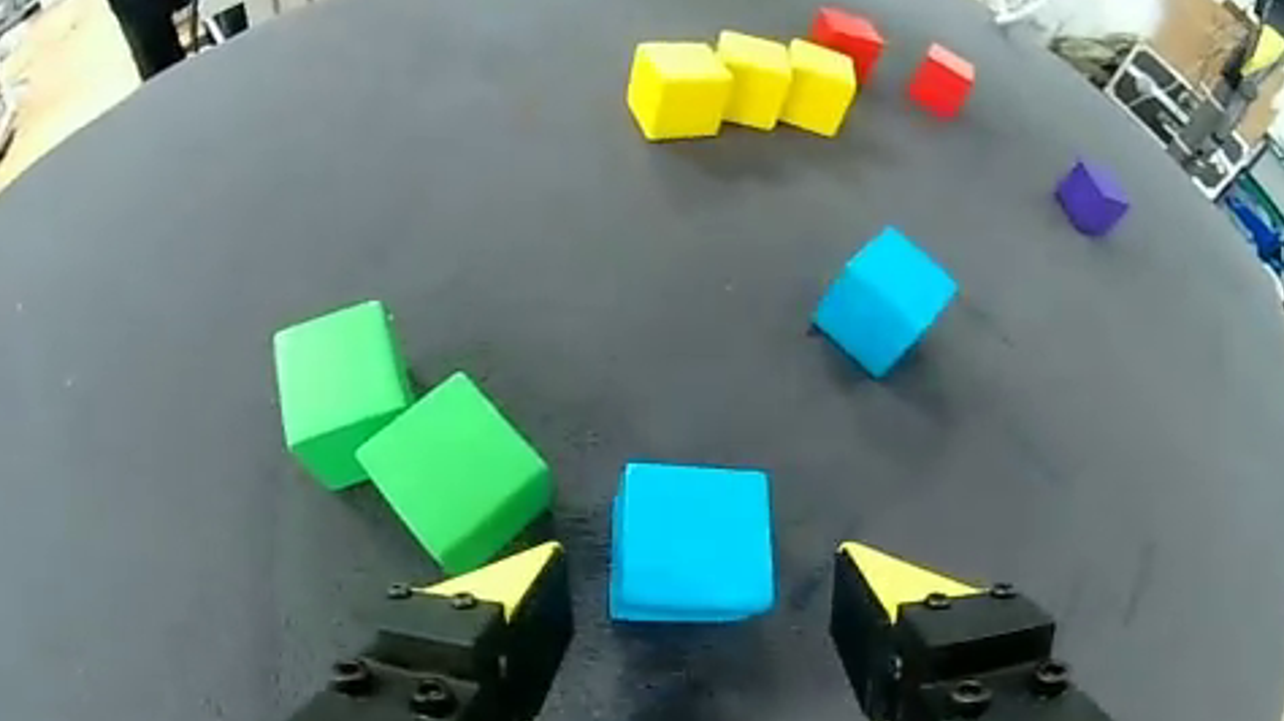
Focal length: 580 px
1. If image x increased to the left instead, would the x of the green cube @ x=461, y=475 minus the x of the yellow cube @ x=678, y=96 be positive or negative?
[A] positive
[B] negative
[A]
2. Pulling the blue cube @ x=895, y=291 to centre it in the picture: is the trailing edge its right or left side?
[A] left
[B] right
[B]
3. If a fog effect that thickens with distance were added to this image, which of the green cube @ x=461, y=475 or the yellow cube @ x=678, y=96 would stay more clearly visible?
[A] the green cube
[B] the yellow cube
[A]
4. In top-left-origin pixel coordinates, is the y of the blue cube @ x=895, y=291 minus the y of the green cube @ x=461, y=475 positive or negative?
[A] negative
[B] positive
[A]
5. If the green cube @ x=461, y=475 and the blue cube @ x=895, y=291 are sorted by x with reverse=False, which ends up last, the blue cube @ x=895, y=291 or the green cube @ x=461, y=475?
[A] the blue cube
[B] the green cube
[A]
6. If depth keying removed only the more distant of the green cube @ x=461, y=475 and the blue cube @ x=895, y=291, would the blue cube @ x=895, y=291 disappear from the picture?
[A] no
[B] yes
[B]
